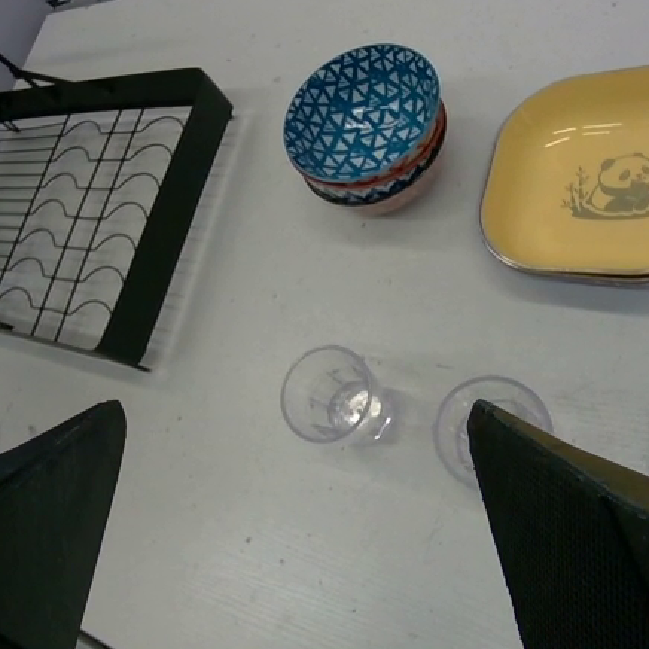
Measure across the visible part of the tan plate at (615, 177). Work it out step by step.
True span ≈ 13.6 cm
Edges: (608, 273), (619, 70)
Span in pixels = √((619 - 608)² + (273 - 70)²) = 203 px
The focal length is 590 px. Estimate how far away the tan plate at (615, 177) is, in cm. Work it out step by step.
Depth = focal length × true span / span in pixels = 590 × 13.6 / 203 = 39.5 cm
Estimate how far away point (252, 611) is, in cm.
42.0
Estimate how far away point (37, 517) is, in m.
0.101
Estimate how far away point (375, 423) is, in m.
0.425
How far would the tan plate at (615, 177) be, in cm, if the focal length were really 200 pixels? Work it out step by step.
Depth = focal length × true span / span in pixels = 200 × 13.6 / 203 = 13.4 cm
